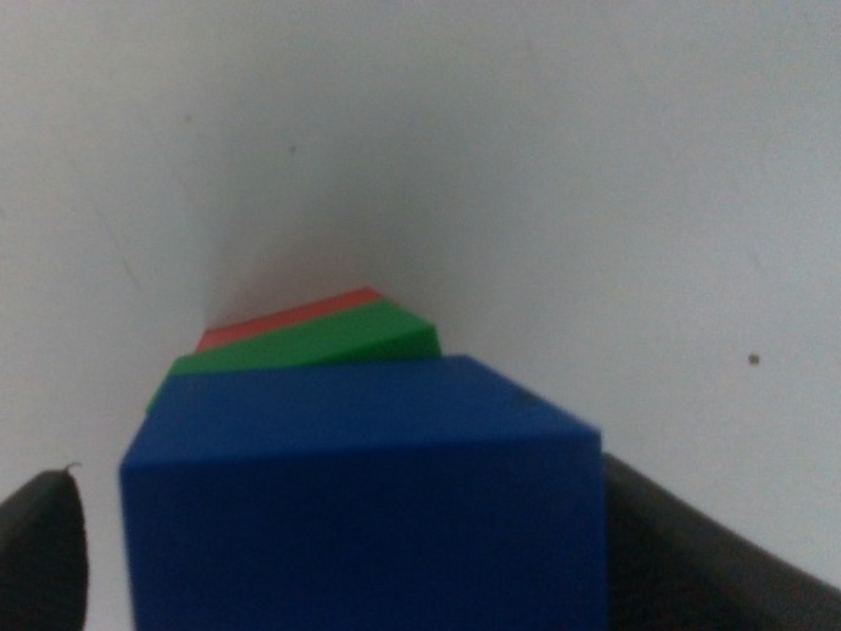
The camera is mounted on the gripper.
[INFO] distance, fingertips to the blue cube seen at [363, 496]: 0.015 m
